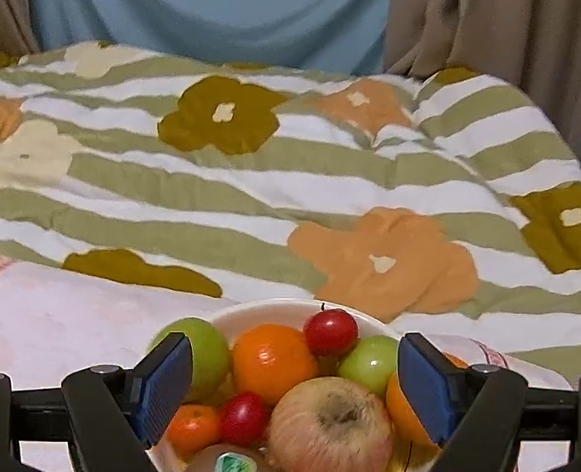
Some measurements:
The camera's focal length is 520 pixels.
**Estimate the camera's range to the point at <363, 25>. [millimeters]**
1448 millimeters

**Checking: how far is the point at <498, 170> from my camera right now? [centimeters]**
99.4 centimeters

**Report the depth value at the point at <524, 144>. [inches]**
39.0 inches

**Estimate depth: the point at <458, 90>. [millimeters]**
1122 millimeters

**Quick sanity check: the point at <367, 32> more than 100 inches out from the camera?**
No

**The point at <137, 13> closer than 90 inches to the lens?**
Yes

